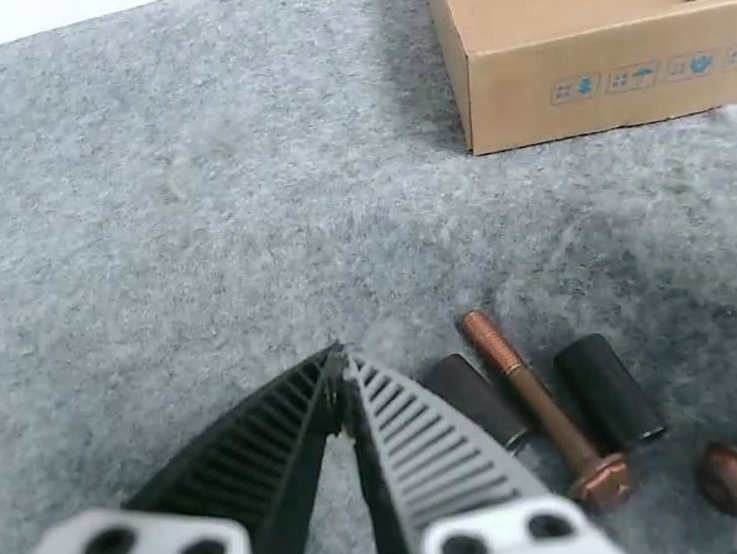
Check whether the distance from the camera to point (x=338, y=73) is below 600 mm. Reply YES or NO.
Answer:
YES.
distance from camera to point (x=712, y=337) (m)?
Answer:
0.179 m.
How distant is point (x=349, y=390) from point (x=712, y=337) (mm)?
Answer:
131 mm.
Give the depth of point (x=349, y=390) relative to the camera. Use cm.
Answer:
11.6 cm.
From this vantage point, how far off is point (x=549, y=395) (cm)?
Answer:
17.3 cm.
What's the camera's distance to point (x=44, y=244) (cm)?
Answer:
27.3 cm.
